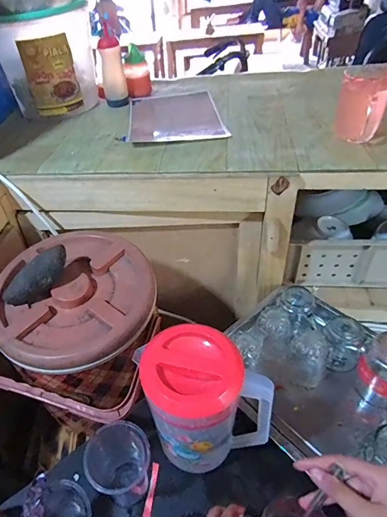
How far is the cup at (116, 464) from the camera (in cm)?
53.0
